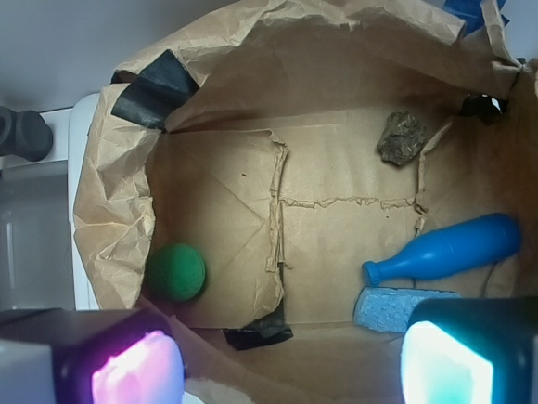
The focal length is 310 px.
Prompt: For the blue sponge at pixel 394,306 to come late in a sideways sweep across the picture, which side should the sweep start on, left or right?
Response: left

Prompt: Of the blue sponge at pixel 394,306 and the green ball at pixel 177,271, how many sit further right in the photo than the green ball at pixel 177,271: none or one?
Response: one

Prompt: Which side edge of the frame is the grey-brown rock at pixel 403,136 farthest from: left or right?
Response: left

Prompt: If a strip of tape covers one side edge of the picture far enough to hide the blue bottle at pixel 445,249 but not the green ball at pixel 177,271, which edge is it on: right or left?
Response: right

